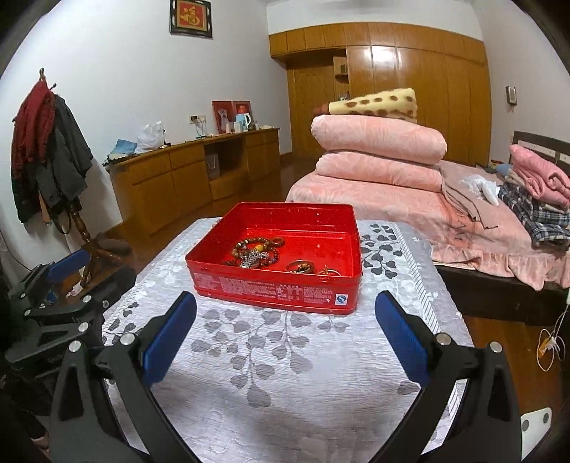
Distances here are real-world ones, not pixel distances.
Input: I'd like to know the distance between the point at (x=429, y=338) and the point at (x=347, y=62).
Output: 363.1 centimetres
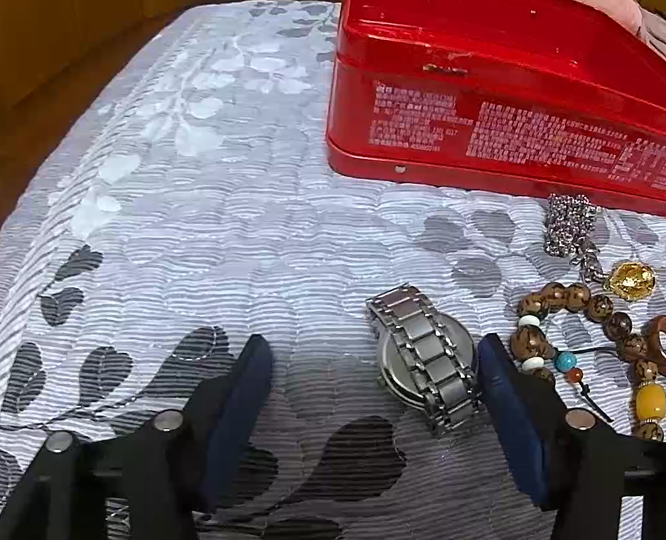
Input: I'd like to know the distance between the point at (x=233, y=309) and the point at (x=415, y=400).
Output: 6.7 centimetres
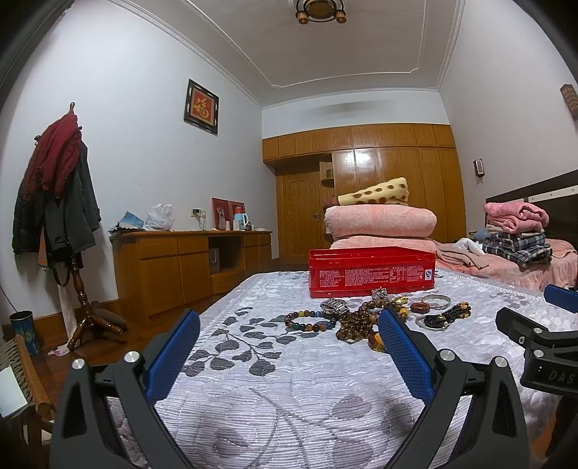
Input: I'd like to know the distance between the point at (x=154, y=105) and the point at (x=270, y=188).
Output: 283.8 centimetres
